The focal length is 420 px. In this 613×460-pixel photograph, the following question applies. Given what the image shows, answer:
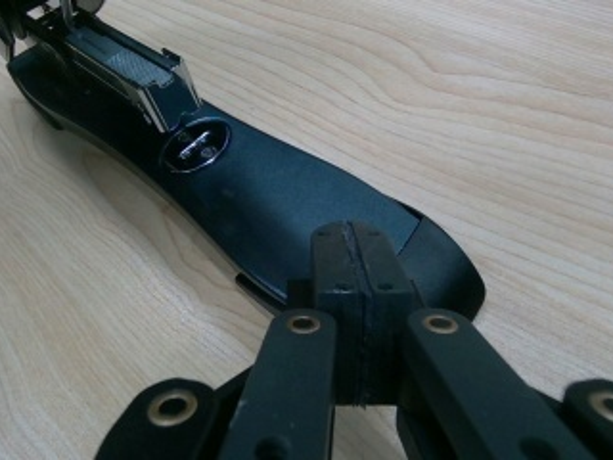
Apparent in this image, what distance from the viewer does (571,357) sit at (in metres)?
0.109

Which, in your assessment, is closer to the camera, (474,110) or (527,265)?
(527,265)

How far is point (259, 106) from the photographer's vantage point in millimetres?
184

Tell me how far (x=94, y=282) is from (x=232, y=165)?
0.209ft

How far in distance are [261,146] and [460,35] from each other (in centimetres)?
11.2

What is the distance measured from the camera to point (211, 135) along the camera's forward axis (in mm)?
153

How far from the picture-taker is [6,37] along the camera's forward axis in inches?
7.12

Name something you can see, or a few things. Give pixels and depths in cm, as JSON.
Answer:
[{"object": "metal magazine", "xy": [129, 71], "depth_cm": 13.7}, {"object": "round metal anvil", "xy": [196, 146], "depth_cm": 15.2}]

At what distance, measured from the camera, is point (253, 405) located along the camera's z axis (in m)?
0.044

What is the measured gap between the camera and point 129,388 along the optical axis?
0.123m

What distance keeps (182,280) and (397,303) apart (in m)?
0.095

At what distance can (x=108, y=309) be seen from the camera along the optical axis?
139mm

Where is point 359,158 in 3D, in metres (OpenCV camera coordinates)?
(0.020, -0.027, 0.158)

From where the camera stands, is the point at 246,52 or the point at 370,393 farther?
the point at 246,52

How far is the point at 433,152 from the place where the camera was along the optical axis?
154 millimetres

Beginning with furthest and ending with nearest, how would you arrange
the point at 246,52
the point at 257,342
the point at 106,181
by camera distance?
the point at 246,52 > the point at 106,181 > the point at 257,342

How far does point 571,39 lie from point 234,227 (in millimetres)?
165

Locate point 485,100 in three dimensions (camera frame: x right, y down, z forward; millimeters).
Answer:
(71, -51, 165)
